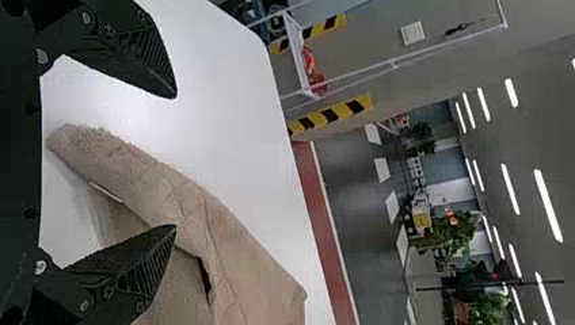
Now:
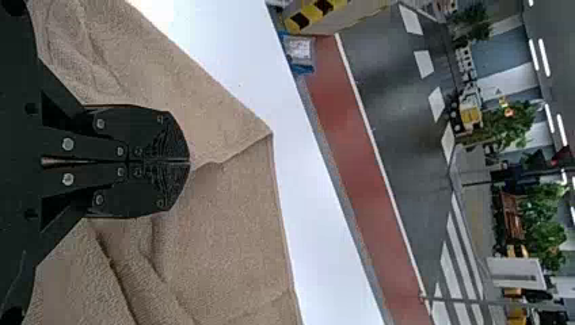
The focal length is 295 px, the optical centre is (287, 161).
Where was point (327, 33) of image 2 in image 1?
[306, 140]
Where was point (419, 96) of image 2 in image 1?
[377, 197]
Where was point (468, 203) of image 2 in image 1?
[422, 310]
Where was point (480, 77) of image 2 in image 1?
[428, 184]
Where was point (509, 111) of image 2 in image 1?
[454, 220]
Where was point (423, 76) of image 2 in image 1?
[381, 181]
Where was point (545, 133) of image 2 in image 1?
[485, 242]
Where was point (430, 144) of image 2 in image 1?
[387, 243]
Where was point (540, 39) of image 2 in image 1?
[474, 160]
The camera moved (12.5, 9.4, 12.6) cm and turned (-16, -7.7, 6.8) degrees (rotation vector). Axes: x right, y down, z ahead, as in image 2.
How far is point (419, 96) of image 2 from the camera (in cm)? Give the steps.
Match in image 1: (377, 197)
Lens distortion: small
Without the rotation = (377, 197) rotated by (16, 7.7, -6.8) degrees = (423, 100)
Shift in x = 423 − 419 = 4 px, too small to triangulate
Depth by eye ≈ 532.1 cm
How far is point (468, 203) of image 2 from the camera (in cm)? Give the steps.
Match in image 1: (422, 310)
Lens distortion: small
Without the rotation = (422, 310) rotated by (16, 7.7, -6.8) degrees = (471, 206)
Shift in x = 471 − 468 = 3 px, too small to triangulate
Depth by eye ≈ 651.8 cm
